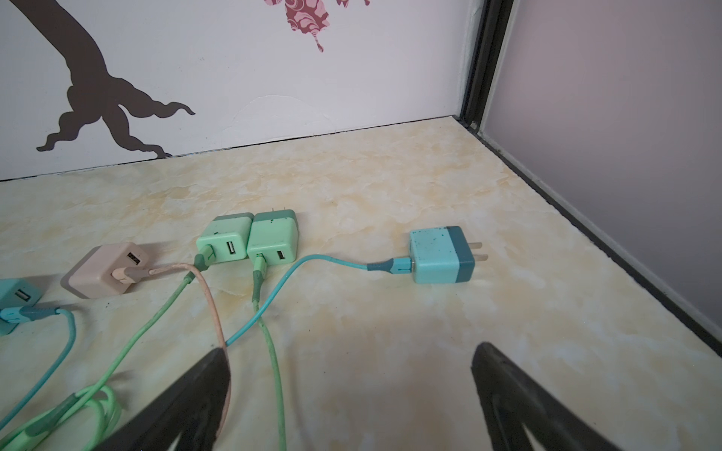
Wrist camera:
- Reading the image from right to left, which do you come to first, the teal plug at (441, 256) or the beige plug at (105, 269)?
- The teal plug.
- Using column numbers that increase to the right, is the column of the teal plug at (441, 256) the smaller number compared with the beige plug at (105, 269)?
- No.
